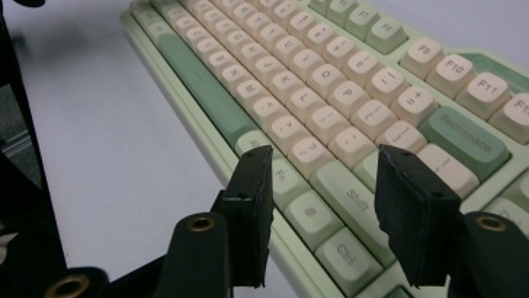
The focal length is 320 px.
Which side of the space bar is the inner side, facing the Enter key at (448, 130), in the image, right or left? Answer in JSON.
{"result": "right"}
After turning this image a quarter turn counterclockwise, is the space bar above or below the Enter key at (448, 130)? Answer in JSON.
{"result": "below"}
